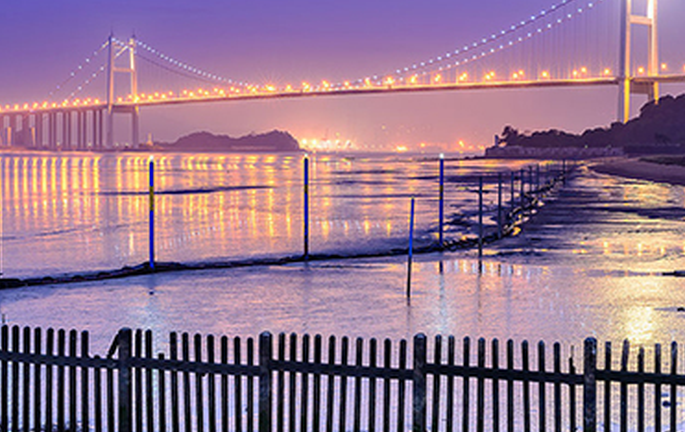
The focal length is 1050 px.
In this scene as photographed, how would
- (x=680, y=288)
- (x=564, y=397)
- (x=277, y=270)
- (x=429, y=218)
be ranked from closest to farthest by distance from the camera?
1. (x=564, y=397)
2. (x=680, y=288)
3. (x=277, y=270)
4. (x=429, y=218)

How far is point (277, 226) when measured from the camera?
38.3 m

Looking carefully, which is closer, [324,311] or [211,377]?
[211,377]

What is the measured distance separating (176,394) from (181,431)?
56.1 inches

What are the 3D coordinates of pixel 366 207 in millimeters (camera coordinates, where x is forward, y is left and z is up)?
(49143, -1129, 388)

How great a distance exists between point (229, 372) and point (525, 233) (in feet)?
76.1

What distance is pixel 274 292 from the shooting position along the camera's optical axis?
58.9 ft

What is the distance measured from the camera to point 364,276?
20.3 m

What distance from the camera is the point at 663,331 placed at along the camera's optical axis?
13359mm

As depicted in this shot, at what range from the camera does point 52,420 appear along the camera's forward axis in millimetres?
8928

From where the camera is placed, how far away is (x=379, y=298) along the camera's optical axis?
16.9 metres

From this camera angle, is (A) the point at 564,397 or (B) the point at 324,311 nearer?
(A) the point at 564,397

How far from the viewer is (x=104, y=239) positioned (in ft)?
109

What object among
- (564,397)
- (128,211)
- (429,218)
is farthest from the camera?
(128,211)

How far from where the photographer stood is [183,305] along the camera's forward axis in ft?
54.0

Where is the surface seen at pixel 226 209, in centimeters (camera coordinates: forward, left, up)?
(4902, 542, 30)

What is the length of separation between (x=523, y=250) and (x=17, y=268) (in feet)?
39.4

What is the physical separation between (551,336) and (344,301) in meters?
4.29

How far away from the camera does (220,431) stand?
8.95 m

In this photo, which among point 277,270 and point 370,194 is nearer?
point 277,270

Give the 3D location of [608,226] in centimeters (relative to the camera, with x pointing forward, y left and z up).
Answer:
(3310, -842, -32)

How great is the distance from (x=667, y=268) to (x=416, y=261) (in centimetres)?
530

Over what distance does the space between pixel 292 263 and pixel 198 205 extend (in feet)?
98.8
